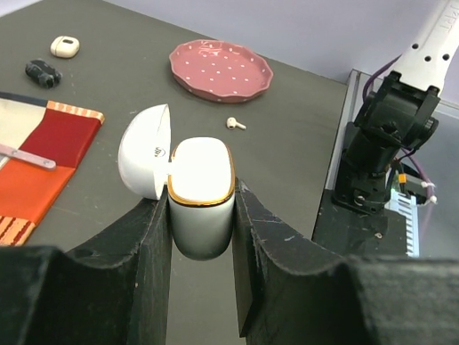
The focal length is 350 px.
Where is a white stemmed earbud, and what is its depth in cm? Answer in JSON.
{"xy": [232, 124], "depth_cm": 55.6}
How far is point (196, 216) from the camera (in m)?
0.11
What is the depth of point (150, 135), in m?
0.12
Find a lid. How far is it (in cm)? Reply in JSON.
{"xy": [145, 142], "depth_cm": 11.3}
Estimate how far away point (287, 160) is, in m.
0.53
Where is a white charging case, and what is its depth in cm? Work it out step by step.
Position in the image: (198, 173)
Endpoints: (135, 117), (231, 232)
Span in pixels = √((231 - 135)² + (232 - 117)²) = 150 px
True span ≈ 5.2 cm
Distance from the camera = focal length · true span / span in pixels = 350 · 5.2 / 150 = 12.1 cm
